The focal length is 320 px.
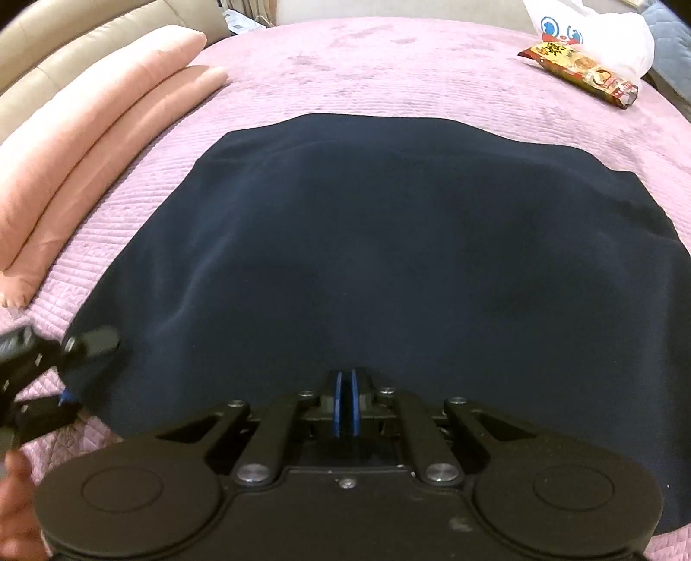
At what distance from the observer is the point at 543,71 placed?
45.2 centimetres

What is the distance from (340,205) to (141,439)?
172mm

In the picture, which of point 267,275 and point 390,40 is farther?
point 390,40

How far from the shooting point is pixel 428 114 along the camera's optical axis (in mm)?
343

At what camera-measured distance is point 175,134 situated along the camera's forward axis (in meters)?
0.426

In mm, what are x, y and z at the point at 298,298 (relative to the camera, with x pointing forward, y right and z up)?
(163, -26, 2)

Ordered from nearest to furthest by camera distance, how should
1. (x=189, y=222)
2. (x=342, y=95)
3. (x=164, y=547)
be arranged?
(x=164, y=547) → (x=189, y=222) → (x=342, y=95)

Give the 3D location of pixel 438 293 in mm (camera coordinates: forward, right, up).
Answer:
(162, 46, 4)

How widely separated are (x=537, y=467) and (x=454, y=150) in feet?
0.746

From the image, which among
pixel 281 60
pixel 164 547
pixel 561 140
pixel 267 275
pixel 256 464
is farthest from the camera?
pixel 281 60

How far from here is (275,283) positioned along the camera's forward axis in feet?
0.539

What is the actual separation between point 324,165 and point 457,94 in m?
0.313

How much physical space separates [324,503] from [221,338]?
0.427 feet

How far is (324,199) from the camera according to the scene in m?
0.200

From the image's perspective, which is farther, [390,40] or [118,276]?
[390,40]

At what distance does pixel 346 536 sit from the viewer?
4.0cm

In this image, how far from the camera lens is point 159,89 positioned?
0.409 meters

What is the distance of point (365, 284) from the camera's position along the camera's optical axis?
16.4 cm

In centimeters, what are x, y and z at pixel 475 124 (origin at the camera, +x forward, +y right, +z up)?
(32.3, 15.1, 21.3)

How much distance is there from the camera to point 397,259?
0.551 ft

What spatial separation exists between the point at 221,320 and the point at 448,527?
0.152m

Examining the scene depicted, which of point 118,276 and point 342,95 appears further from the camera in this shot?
point 342,95

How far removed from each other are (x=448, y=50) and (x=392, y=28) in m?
0.318
